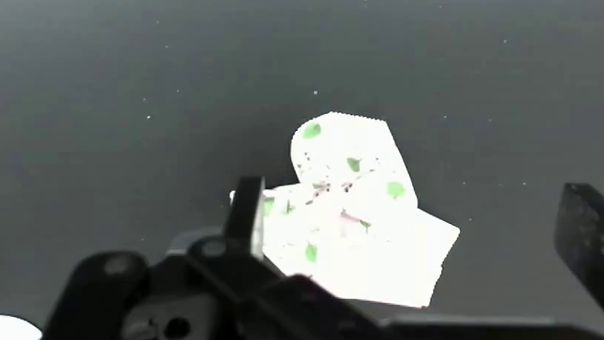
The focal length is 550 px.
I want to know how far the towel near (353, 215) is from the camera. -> The depth is 42.7 cm.
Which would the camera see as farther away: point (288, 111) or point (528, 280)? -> I think point (528, 280).
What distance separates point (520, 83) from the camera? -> Approximately 40.5 cm.
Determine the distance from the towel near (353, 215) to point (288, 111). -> It's about 9.7 cm.
